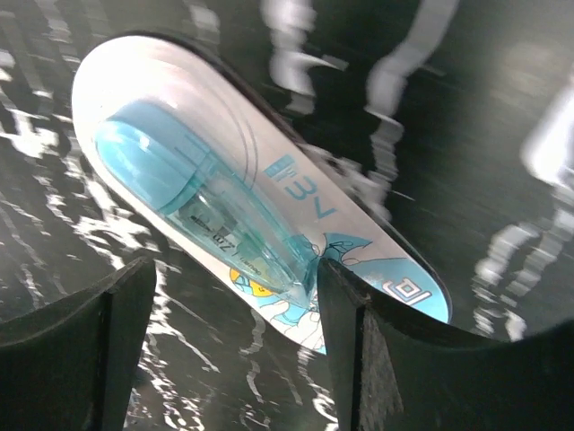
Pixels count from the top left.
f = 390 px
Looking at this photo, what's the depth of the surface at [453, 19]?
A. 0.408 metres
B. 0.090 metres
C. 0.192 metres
B. 0.090 metres
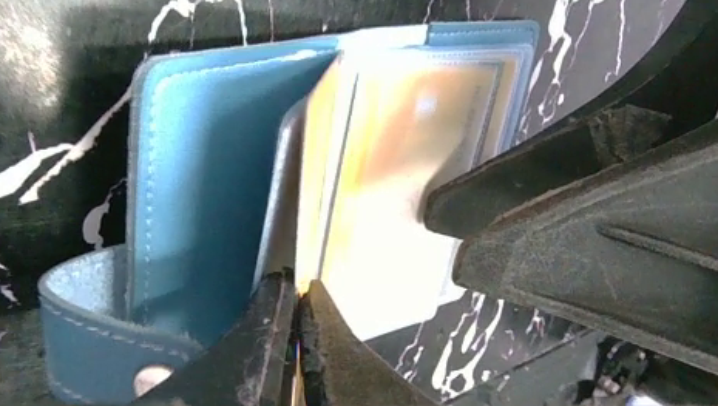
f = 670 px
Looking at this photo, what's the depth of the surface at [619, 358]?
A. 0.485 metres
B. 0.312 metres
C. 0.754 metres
A. 0.485 metres
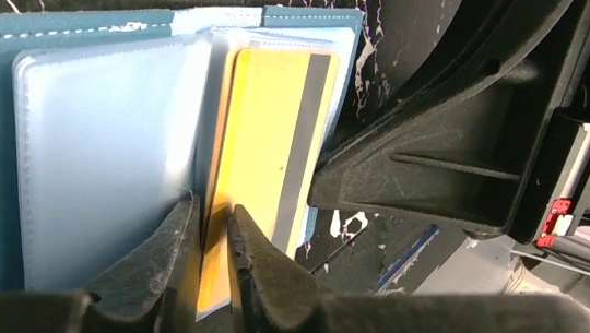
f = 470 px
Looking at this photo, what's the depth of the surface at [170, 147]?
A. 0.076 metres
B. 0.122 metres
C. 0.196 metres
B. 0.122 metres
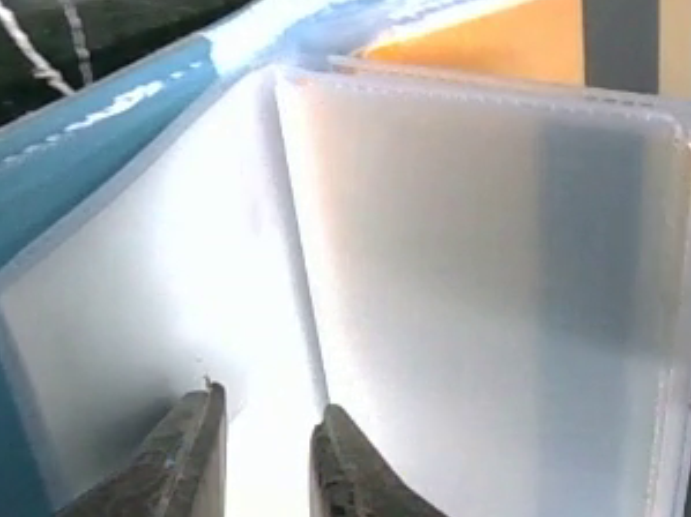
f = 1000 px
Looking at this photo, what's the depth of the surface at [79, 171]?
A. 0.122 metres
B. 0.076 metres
A. 0.122 metres
